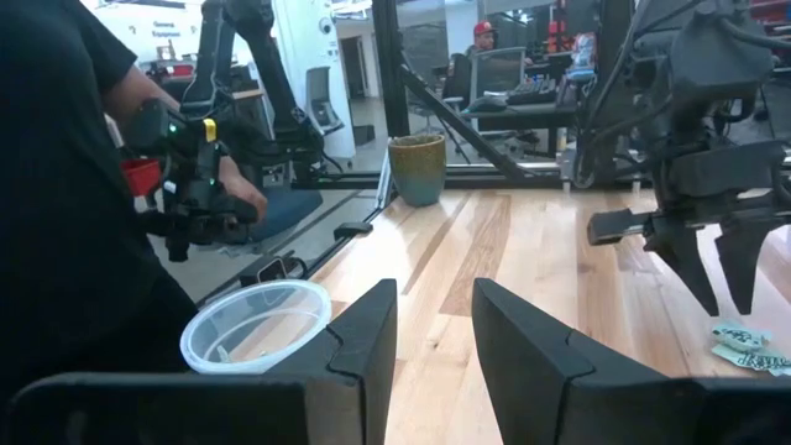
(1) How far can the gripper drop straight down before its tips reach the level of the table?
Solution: 7.3 in.
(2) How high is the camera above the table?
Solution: 9.7 in.
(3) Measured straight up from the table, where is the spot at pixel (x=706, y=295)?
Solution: 1.4 in.
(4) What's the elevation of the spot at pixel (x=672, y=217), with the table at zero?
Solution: 3.7 in.
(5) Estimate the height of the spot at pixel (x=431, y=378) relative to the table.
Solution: 0.0 in.
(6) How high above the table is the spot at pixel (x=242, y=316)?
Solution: 2.7 in.
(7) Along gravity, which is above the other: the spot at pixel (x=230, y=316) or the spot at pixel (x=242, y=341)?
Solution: The spot at pixel (x=230, y=316).
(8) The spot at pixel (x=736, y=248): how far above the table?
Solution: 2.8 in.
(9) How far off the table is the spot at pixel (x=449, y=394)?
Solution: 0.0 in.
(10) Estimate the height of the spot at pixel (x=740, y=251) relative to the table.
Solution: 2.7 in.
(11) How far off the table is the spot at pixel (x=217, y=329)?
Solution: 2.8 in.
